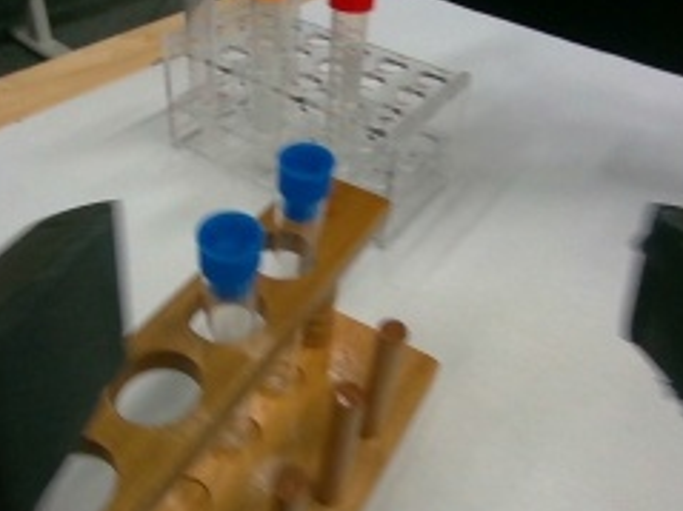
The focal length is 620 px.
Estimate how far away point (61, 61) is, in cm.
50.6
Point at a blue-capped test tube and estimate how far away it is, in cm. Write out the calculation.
Position in the image: (230, 232)
Opposite edges: (204, 276), (255, 276)
Span in the image = 255 - 204 = 51 px
Actual span: about 1.2 cm
Depth = focal length * actual span / span in the image = 620 * 1.2 / 51 = 14.6 cm
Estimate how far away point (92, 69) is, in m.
0.50
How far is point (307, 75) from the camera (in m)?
0.33
